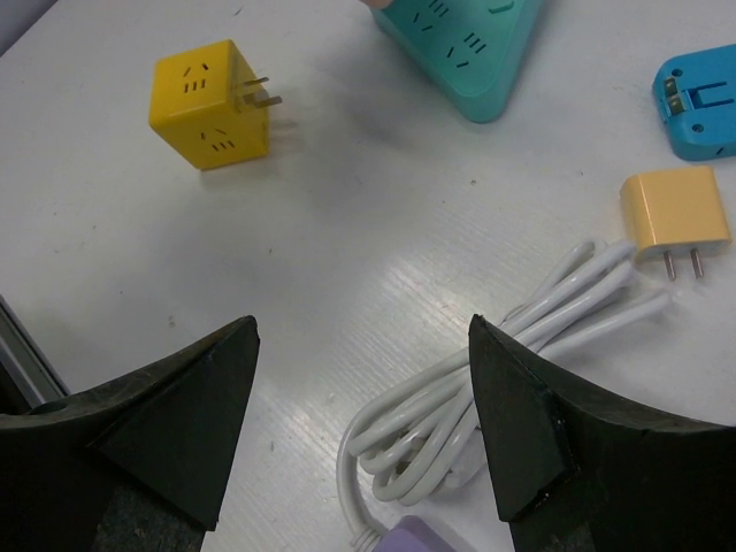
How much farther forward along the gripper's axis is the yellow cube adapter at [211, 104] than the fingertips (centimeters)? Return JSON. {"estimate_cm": 18.5}
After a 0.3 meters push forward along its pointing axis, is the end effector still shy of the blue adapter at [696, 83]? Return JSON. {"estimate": false}
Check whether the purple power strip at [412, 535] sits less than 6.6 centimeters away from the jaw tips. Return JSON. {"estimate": false}
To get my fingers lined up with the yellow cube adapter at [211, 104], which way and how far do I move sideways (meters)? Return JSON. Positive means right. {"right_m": -0.103}
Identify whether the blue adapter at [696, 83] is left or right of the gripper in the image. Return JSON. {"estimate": "right"}
